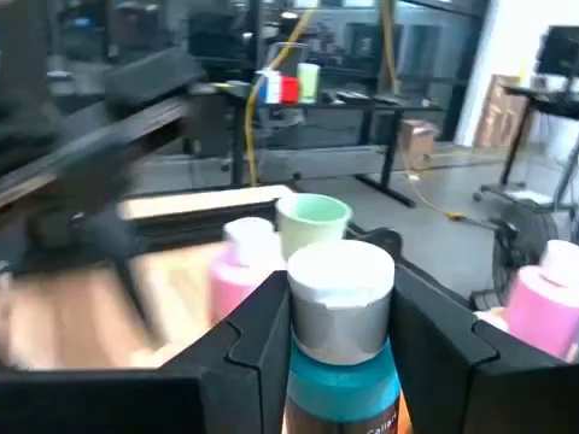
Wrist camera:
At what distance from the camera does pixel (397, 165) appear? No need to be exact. It's about 4.0 meters away.
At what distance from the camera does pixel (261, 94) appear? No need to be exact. It's about 2.2 meters away.
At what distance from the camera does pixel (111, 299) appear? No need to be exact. It's about 0.4 meters away.
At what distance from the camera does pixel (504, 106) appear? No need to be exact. It's about 5.1 meters away.
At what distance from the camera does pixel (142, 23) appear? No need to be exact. It's about 3.3 meters away.
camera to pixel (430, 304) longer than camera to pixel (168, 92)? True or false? False
